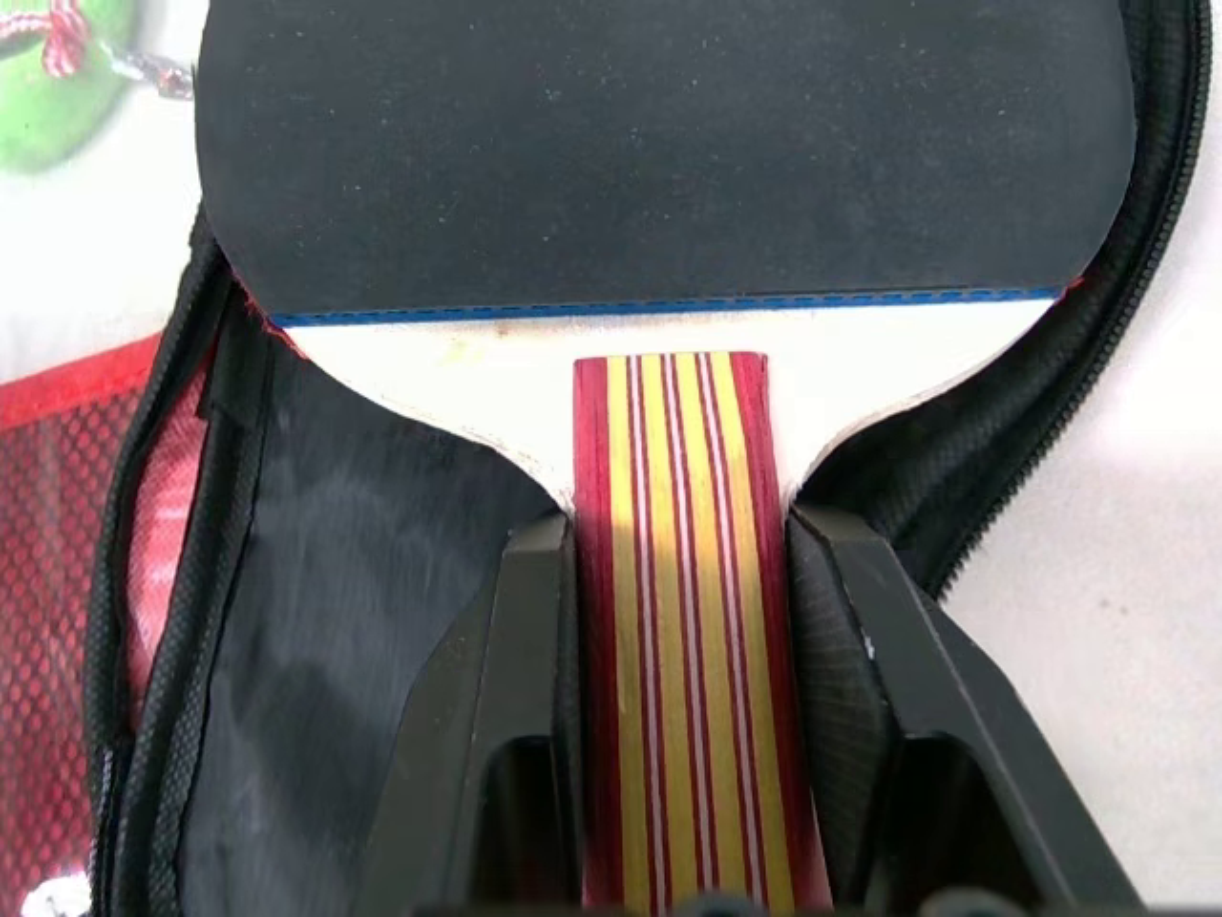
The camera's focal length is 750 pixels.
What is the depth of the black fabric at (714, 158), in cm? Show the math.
Actual size: about 14.4 cm
Endpoints: (199, 158), (1131, 158)
Size in the image = 1131 - 199 = 932 px
Depth = focal length * actual size / size in the image = 750 * 14.4 / 932 = 11.6 cm
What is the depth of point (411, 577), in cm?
13.3
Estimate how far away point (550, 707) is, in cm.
6.2
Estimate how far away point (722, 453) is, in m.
0.09
